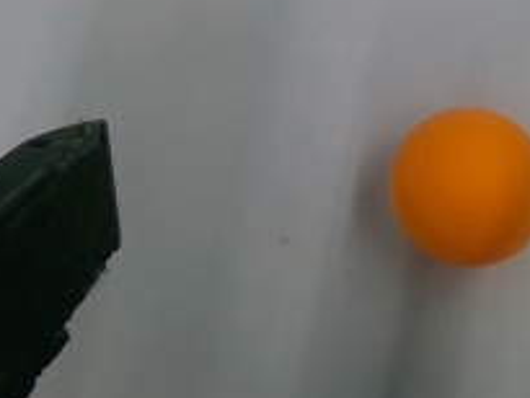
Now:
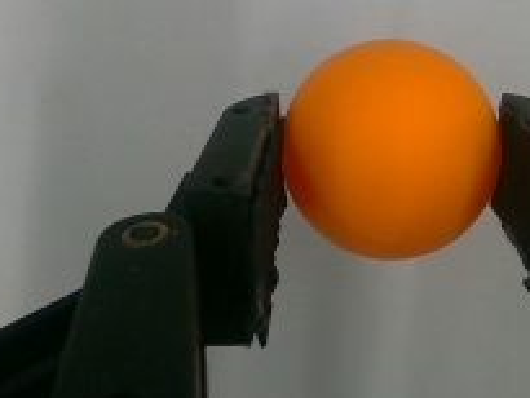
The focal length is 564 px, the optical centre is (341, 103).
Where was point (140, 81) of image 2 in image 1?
[254, 91]
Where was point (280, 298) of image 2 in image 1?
[365, 329]
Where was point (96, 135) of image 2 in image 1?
[203, 137]
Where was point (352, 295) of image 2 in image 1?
[440, 337]
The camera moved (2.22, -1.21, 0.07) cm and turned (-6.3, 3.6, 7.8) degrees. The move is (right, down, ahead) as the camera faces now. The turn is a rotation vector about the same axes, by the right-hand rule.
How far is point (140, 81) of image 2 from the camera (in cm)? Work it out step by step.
Match in image 1: (254, 91)
Lens distortion: small
Corrected for the turn = (254, 91) rotated by (6.3, -3.6, -7.8) degrees = (212, 43)
Disparity in x = 212 - 140 = 72 px
Pixels from centre = 212 - 341 = -129 px
Depth = (focal length * move right - pixels from centre * move ahead) / disparity = (564 * 2.22 - (-129) * 0.07) / 72 = (1252.08 - (-9.03)) / 72 = 1261.11 / 72 = 17.5 cm
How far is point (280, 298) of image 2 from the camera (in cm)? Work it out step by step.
Match in image 1: (365, 329)
Lens distortion: small
Corrected for the turn = (365, 329) rotated by (6.3, -3.6, -7.8) degrees = (355, 257)
Disparity in x = 355 - 280 = 75 px
Pixels from centre = 355 - 341 = 14 px
Depth = (focal length * move right - pixels from centre * move ahead) / disparity = (564 * 2.22 - 14 * 0.07) / 75 = (1252.08 - 0.98) / 75 = 1251.1 / 75 = 16.7 cm
